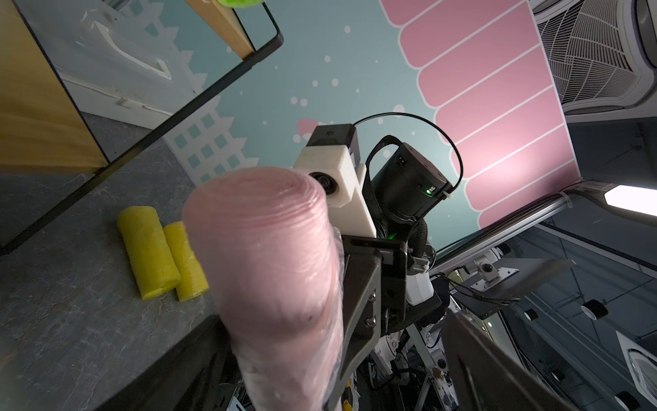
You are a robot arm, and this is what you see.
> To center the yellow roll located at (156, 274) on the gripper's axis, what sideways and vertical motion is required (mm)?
Go 258 millimetres to the left and 157 millimetres down.
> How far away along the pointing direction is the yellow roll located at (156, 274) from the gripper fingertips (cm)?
19.1 centimetres in the pointing direction.
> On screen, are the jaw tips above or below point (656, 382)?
The jaw tips appear above point (656, 382) in the image.
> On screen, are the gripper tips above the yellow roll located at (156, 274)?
No.
